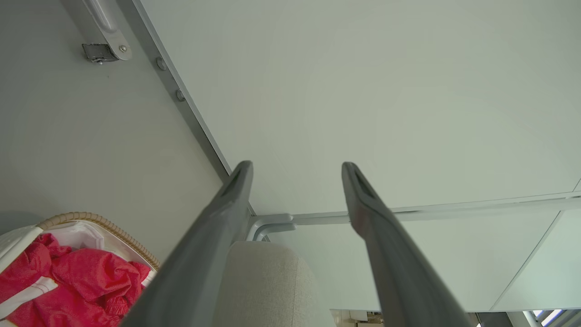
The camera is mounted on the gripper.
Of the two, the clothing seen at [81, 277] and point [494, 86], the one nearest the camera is the clothing seen at [81, 277].
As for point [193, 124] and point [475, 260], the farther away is point [475, 260].
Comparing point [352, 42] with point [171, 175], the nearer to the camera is point [352, 42].
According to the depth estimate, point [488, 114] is 550 mm from the camera.
